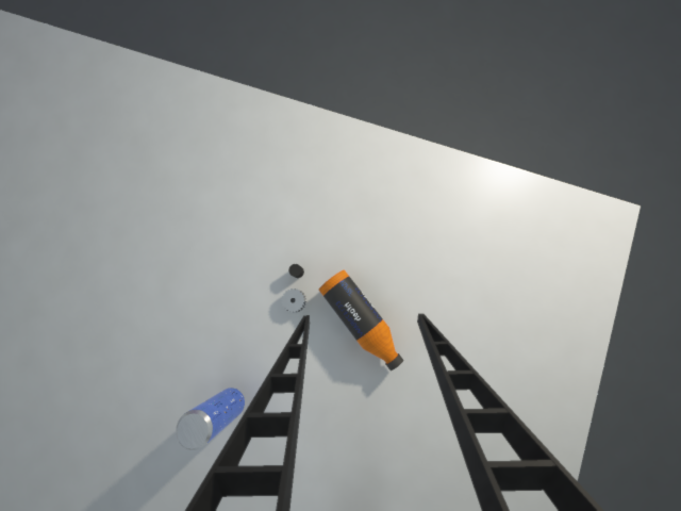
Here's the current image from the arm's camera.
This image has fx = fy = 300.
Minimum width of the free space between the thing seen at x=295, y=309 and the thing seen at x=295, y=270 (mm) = 21
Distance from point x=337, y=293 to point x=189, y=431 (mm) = 292
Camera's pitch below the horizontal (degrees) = 79
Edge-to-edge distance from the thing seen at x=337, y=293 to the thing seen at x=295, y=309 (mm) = 31
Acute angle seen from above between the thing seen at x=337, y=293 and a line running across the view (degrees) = 52
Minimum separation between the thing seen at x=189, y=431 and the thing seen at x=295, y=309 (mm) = 168
